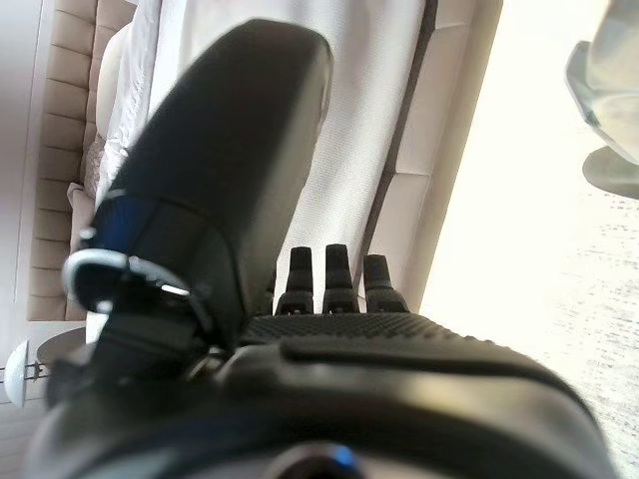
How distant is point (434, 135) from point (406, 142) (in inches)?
1.68

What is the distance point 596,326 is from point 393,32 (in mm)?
594

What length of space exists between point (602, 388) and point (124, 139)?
4.908ft

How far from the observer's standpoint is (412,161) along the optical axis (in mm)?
502

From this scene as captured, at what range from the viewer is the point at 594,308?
1.744 feet

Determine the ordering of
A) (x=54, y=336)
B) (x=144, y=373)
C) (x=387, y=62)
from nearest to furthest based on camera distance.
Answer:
1. (x=144, y=373)
2. (x=387, y=62)
3. (x=54, y=336)

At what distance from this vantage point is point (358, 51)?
465 millimetres

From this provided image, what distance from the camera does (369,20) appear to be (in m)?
0.460

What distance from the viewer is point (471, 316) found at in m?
0.662

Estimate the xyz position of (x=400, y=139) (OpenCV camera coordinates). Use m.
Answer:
(0.170, -0.159, 0.501)

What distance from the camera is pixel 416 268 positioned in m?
0.531

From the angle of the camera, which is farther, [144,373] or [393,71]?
[393,71]

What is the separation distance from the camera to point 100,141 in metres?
1.881

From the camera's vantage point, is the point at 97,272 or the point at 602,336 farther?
the point at 602,336

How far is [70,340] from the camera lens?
213.2cm

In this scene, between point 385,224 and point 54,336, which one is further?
point 54,336

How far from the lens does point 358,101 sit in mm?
479

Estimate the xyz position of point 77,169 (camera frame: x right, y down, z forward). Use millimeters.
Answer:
(-1370, -426, 1938)

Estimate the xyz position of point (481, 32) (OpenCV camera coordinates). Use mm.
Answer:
(283, -312, 471)

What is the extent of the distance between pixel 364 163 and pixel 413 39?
194mm

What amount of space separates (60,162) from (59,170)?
0.049m

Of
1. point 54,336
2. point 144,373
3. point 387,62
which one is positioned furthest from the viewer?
point 54,336

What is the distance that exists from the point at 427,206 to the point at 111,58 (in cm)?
201.2
